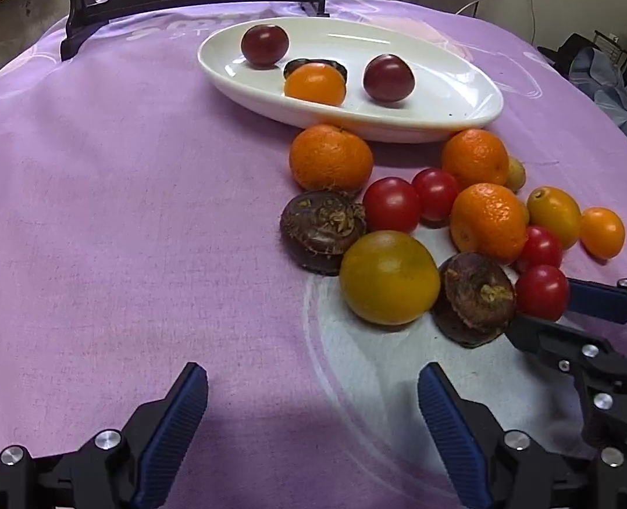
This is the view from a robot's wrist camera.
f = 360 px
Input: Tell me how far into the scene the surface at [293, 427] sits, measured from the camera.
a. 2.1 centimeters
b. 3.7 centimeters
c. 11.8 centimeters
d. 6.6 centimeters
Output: c.
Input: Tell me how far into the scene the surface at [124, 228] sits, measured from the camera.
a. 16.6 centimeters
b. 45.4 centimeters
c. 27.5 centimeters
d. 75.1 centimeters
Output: a.
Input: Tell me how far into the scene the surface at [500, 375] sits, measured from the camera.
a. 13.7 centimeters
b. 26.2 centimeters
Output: a.
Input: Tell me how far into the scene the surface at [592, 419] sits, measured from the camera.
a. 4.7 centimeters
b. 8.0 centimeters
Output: b.
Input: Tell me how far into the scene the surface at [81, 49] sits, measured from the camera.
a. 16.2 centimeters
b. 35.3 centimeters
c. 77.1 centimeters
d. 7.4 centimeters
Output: b.
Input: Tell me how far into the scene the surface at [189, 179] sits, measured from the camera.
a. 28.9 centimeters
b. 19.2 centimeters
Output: b.
